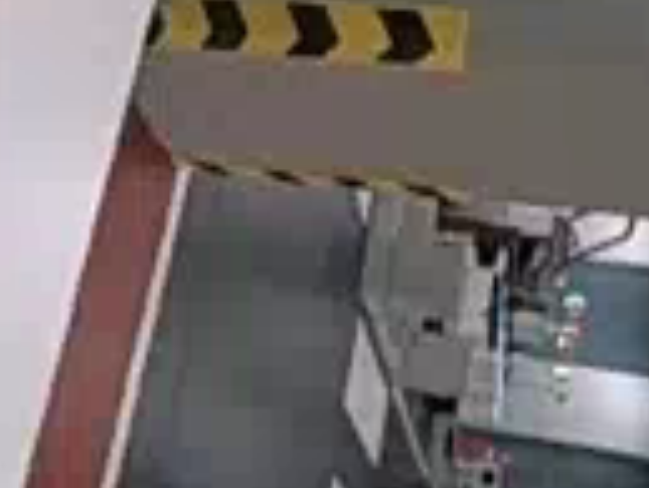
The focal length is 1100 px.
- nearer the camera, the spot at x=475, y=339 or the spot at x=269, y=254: the spot at x=269, y=254
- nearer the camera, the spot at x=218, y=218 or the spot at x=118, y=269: the spot at x=118, y=269
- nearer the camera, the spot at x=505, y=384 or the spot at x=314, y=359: the spot at x=314, y=359
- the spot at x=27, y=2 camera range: 0.38 meters
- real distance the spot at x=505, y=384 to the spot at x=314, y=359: 8.71 meters
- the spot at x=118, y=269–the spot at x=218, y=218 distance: 0.91 meters
